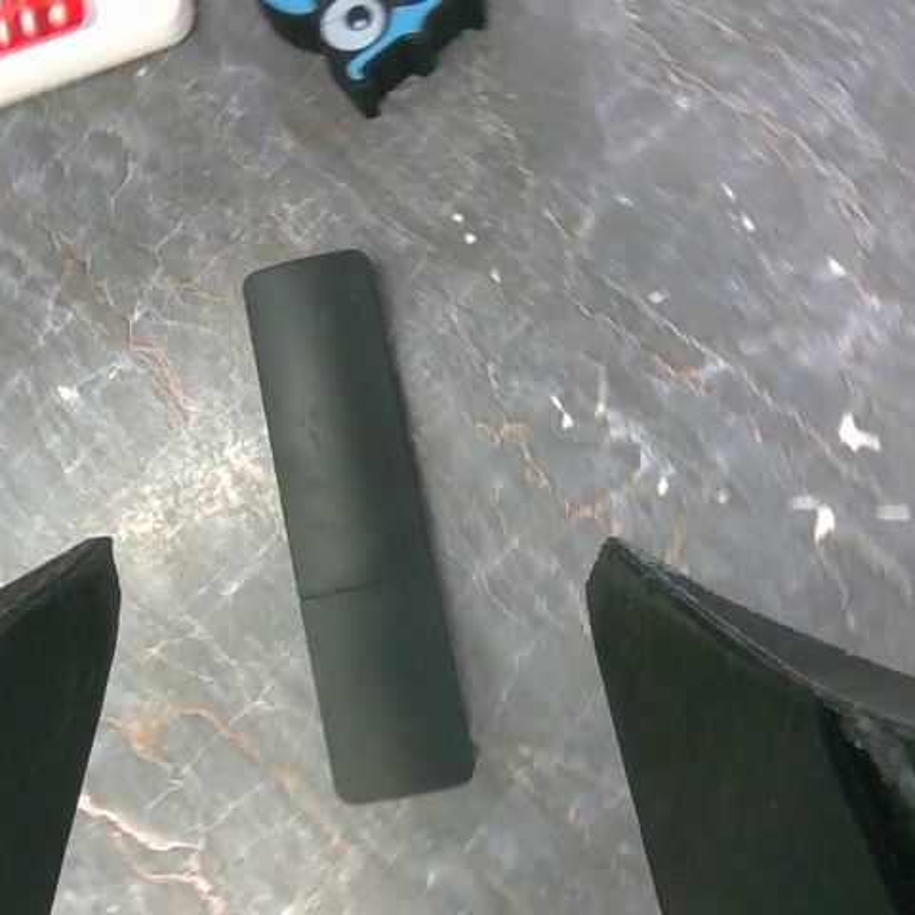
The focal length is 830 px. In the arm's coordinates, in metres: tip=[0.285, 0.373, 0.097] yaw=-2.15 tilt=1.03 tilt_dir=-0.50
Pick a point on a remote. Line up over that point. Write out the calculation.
Remote: at (397, 734)
Spot straight below the gripper: (393, 560)
Error right in the image ~ 0.000 m
Error up in the image ~ -0.046 m
Image right, in the arm's axes = (cos(yaw), sin(yaw)) = (cos(-2.15), sin(-2.15)) = (-0.547, -0.837)
Image up, in the arm's axes = (-sin(yaw), cos(yaw)) = (0.837, -0.547)
Move = error right * image right + error up * image up = 0.000 * (-0.547, -0.837) + (-0.046) * (0.837, -0.547) = (-0.039, 0.025) m
Target = tip + move = (0.285, 0.373) + (-0.039, 0.025) = (0.246, 0.398) m
Distance to move = sqrt((-0.039)**2 + 0.025**2) = 0.046 m
Lined up already (within 0.02 m)? 0.046 >= 0.02, so no
